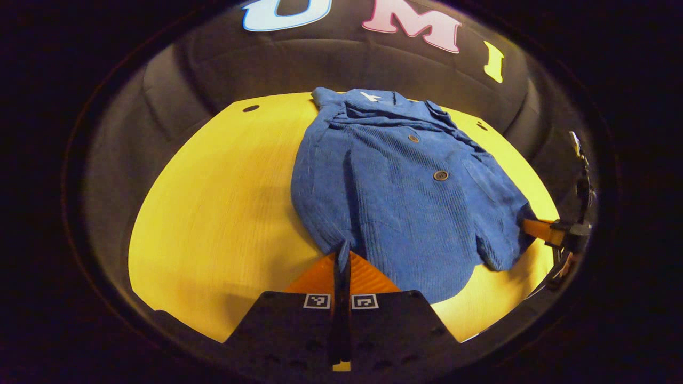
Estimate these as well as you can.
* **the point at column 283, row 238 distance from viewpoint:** 0.16 meters
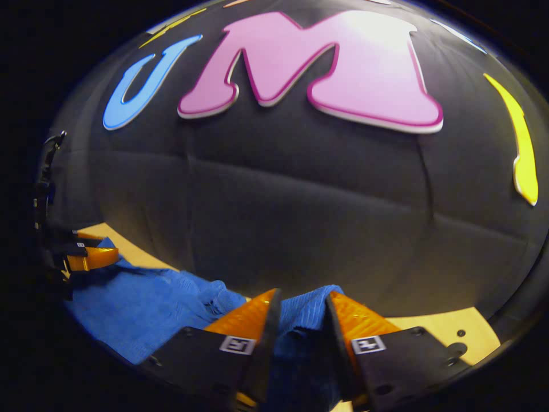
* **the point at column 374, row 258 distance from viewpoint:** 0.19 meters
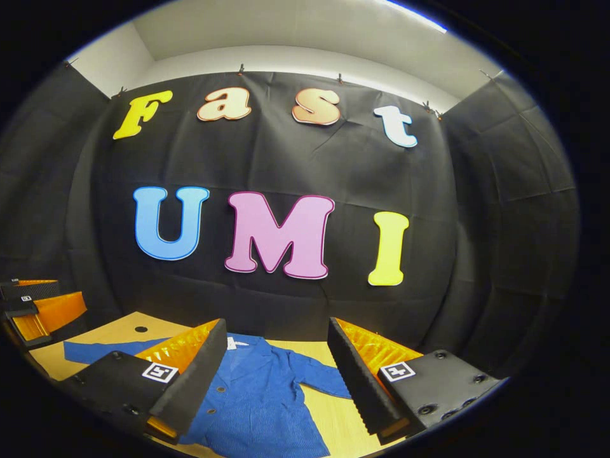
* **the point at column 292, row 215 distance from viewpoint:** 0.70 meters
